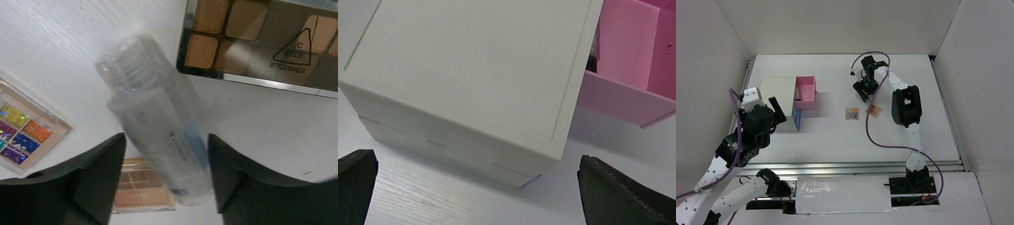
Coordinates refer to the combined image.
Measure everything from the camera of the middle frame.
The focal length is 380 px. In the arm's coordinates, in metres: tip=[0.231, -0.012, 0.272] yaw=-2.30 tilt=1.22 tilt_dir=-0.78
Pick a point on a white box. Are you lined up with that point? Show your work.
White box: at (481, 31)
Where the gripper would land, going straight down: (449, 218)
Gap right in the image ≈ 0.013 m
Gap up in the image ≈ 0.125 m
Image right, in the arm's axes = (cos(yaw), sin(yaw)) = (cos(-2.30), sin(-2.30)) = (-0.666, -0.746)
Image up, in the arm's axes = (-sin(yaw), cos(yaw)) = (0.746, -0.666)
Move = gap right * image right + gap up * image up = 0.013 * (-0.666, -0.746) + 0.125 * (0.746, -0.666) = (0.085, -0.093) m
New position = tip + move = (0.231, -0.012) + (0.085, -0.093) = (0.316, -0.105) m
Distance to move = sqrt(0.085^2 + (-0.093)^2) = 0.126 m
Lined up (within 0.02 m)? 0.126 >= 0.02, so no
